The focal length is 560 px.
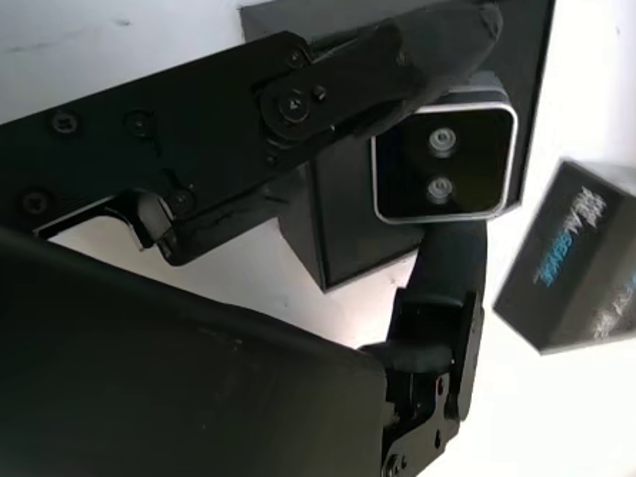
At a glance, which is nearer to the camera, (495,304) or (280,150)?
(280,150)

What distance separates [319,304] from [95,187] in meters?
0.175

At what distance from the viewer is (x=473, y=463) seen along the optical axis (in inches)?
15.80

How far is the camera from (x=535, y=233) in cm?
27.7

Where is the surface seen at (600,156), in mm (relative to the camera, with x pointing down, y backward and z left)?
(-42, -276, -144)

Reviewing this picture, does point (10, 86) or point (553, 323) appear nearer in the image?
point (10, 86)

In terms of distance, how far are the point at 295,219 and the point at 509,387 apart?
0.247 metres

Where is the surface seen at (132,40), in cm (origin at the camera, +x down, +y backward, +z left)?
(-5.5, -15.6, 5.1)

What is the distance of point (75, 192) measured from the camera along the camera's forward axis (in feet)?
0.244

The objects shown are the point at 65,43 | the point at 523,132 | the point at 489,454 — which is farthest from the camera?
the point at 489,454

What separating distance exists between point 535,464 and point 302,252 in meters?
0.374

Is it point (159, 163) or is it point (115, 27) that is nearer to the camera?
point (159, 163)

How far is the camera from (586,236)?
254 millimetres

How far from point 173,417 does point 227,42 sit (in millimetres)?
129

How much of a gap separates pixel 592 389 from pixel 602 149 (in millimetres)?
236

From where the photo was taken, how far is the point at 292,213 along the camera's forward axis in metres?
0.187

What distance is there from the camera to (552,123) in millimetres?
247

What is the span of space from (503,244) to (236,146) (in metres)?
0.223

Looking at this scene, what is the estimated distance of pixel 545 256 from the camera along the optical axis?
0.273 metres

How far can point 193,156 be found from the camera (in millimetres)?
82

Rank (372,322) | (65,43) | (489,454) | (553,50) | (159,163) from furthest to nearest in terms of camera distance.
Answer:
(489,454) > (372,322) > (553,50) > (65,43) > (159,163)

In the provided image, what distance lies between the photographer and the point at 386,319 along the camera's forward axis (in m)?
0.269

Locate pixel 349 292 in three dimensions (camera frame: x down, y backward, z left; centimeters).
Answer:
(2.3, -24.8, -1.4)
